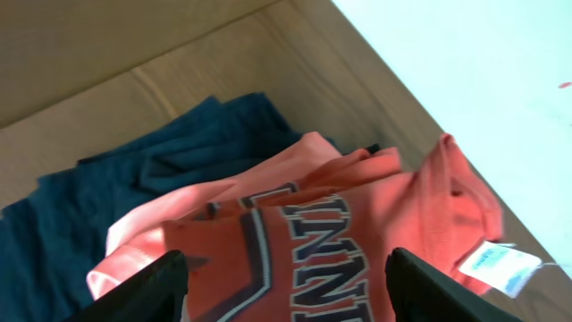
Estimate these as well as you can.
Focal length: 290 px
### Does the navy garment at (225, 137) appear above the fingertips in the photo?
Yes.

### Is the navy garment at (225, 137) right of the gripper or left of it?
Left.

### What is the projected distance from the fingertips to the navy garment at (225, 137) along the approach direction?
23.2cm.

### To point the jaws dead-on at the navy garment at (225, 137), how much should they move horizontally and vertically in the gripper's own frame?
7.0cm left, then 4.6cm down.

